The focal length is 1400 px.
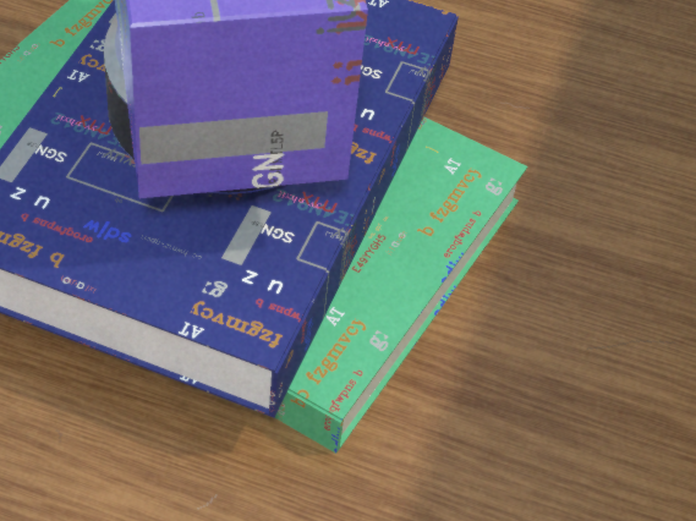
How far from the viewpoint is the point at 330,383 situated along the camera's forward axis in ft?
1.53

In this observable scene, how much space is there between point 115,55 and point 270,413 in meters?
0.13

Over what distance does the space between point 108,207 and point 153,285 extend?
0.04 meters

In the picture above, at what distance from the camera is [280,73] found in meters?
0.40

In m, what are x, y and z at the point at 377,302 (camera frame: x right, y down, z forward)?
(0.010, 0.015, 0.490)

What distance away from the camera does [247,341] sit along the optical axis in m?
0.44

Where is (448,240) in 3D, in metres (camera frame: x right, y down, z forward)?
(0.036, -0.007, 0.510)

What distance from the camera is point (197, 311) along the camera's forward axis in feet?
1.47

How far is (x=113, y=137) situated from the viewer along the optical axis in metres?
0.49

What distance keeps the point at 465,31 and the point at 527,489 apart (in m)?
0.22

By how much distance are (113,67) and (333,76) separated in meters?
0.10

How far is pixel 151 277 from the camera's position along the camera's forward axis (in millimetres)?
455

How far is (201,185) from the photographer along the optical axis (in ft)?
1.41

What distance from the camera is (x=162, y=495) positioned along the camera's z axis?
18.11 inches

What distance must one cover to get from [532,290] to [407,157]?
0.07 m

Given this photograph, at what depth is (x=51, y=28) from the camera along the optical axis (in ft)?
1.84

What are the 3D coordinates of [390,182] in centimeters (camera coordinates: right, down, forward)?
(1.6, -2.9, 52.4)

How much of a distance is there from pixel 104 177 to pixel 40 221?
28 millimetres
